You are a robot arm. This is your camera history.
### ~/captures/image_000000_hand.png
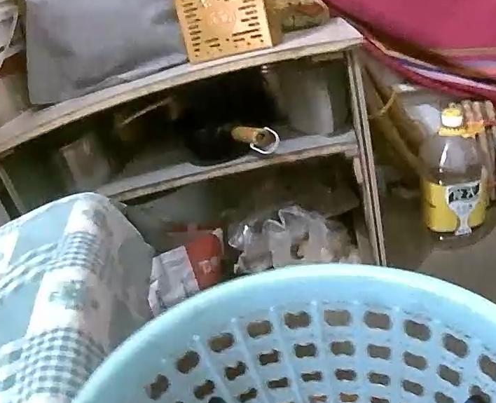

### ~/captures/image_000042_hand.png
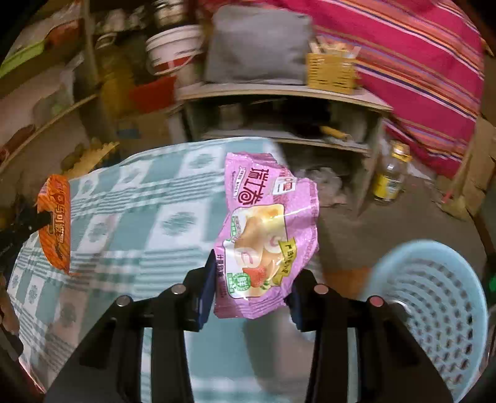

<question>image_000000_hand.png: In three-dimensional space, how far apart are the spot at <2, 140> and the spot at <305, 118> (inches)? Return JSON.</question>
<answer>{"answer_in": 25.5}</answer>
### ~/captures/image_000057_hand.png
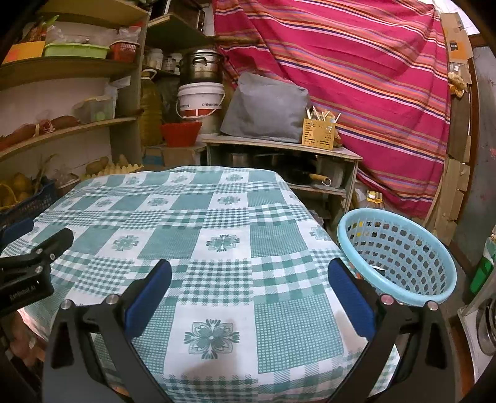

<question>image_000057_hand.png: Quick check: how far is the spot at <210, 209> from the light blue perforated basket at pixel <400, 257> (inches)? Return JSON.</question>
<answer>{"answer_in": 17.2}</answer>
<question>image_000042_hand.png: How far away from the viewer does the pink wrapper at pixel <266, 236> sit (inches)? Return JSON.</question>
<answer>{"answer_in": 3.8}</answer>
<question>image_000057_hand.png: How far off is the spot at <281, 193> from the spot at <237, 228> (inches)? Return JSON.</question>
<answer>{"answer_in": 6.9}</answer>
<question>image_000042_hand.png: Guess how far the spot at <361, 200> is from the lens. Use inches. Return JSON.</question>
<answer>{"answer_in": 28.9}</answer>
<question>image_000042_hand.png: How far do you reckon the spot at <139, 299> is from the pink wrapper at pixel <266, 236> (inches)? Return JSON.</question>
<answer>{"answer_in": 6.8}</answer>
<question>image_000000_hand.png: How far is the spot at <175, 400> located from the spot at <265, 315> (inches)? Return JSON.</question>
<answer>{"answer_in": 2.9}</answer>
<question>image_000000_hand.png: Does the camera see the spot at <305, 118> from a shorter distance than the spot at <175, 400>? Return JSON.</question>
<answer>{"answer": false}</answer>
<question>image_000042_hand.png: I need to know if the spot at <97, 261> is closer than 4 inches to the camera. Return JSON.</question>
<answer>{"answer": false}</answer>
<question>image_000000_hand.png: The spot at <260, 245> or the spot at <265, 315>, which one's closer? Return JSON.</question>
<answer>{"answer": "spot at <265, 315>"}</answer>
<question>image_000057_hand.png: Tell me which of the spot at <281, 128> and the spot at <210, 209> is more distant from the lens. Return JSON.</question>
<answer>{"answer": "spot at <281, 128>"}</answer>
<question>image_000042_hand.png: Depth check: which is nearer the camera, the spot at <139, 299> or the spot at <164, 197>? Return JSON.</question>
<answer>{"answer": "spot at <139, 299>"}</answer>
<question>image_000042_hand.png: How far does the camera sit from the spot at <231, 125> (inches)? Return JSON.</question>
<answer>{"answer_in": 30.8}</answer>
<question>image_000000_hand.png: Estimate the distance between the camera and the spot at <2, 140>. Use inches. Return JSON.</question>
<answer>{"answer_in": 32.8}</answer>
